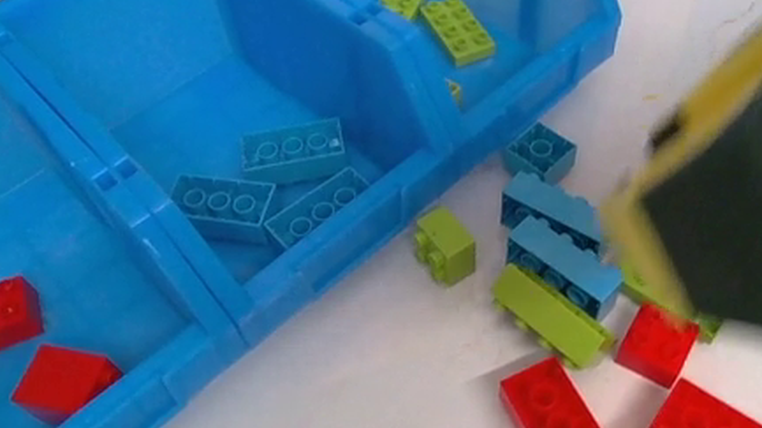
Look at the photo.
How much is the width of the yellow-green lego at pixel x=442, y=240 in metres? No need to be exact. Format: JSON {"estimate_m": 0.04}
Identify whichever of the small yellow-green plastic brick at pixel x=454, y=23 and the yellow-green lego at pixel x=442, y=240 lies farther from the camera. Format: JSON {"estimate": "small yellow-green plastic brick"}
